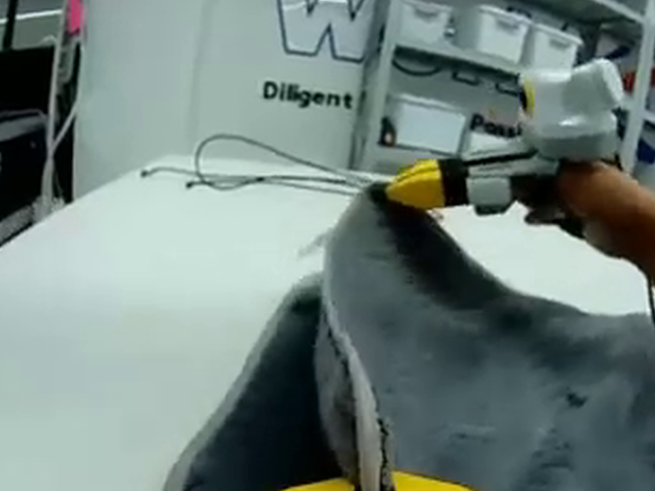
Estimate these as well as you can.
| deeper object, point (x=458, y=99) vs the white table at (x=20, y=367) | Point (x=458, y=99) |
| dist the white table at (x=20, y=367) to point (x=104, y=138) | 2.53m |
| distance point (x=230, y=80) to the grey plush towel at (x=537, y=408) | 2.64m |
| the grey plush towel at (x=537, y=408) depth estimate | 0.25m |
